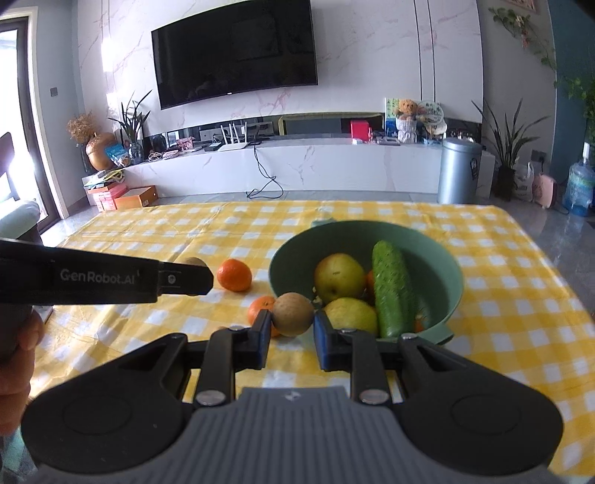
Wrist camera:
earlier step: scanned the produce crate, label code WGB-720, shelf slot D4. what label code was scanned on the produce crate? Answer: the label code on the crate was WGB-720.
how far is the cucumber @ <392, 286> from the spot at pixel <134, 333> in real life
In metres, please. Reply in plain English. Answer: From the spot at pixel <134, 333> to the cucumber @ <392, 286> it is 0.316 m.
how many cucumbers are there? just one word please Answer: one
Find the distance between the green bowl @ <448, 268> and the camera. In metres, please. Reply in plain English. Answer: From the lens, the green bowl @ <448, 268> is about 0.266 m away.
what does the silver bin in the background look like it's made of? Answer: shiny metal
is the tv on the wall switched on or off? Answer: the tv looks switched off, since its screen is black.
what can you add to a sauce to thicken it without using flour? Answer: a cornstarch slurry
Taking depth into account, what's the distance between the yellow-red apple @ <338, 277> and the yellow fruit @ <351, 314> (metres)? Reply in plain English. Answer: In the real scene, the yellow-red apple @ <338, 277> and the yellow fruit @ <351, 314> are separated by 0.070 m, point to point.
